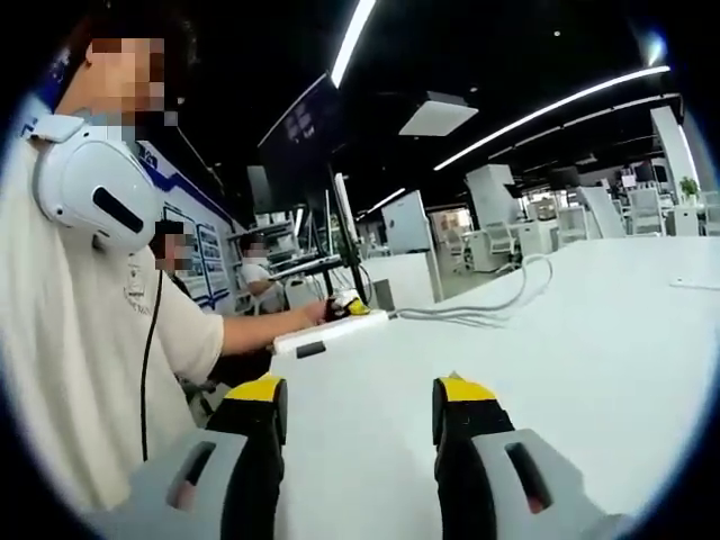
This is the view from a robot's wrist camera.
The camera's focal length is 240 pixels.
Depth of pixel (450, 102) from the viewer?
2315 mm
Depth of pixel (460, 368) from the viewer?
222 mm
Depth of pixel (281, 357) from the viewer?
369 mm
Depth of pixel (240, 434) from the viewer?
60 mm
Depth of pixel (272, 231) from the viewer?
4630 mm
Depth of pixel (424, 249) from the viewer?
2324 mm
